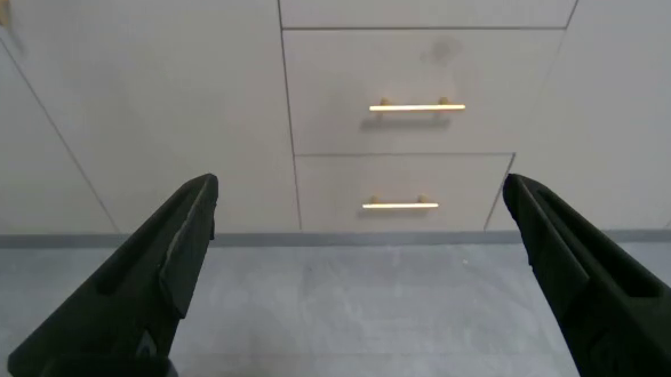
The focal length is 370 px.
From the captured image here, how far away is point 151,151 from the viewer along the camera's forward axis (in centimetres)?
69.9

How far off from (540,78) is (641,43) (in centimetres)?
15.2

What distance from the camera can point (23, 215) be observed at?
0.82 m

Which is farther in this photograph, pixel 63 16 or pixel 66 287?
pixel 66 287

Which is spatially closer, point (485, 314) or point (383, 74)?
point (383, 74)

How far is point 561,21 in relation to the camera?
21.73 inches

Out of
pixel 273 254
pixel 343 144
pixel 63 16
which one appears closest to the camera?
pixel 63 16

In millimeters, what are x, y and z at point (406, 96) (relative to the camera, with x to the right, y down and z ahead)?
(119, -154, 630)

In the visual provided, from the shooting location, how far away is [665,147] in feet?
2.41

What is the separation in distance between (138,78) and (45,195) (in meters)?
0.39

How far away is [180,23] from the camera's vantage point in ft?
1.76

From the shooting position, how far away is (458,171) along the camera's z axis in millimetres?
755

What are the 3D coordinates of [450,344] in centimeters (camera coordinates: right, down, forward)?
(23.0, 31.1, 74.2)

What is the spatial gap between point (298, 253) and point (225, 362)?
0.943ft

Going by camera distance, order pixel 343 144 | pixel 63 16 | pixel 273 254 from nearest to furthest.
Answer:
pixel 63 16 → pixel 343 144 → pixel 273 254

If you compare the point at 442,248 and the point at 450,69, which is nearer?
the point at 450,69

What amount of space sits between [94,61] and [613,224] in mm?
1134

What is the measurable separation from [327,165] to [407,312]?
0.36 metres

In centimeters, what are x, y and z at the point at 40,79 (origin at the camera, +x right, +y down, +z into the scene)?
(-46.8, -17.3, 59.3)

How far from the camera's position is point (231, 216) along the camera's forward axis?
0.83m

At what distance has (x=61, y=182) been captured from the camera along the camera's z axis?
2.455ft

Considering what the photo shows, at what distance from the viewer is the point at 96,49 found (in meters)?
0.56

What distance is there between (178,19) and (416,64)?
358 millimetres
